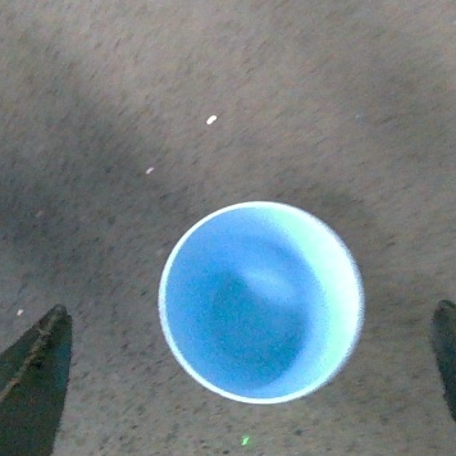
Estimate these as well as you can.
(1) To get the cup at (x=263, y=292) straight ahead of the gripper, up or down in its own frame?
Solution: down
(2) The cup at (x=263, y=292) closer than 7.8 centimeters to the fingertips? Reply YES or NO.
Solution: NO
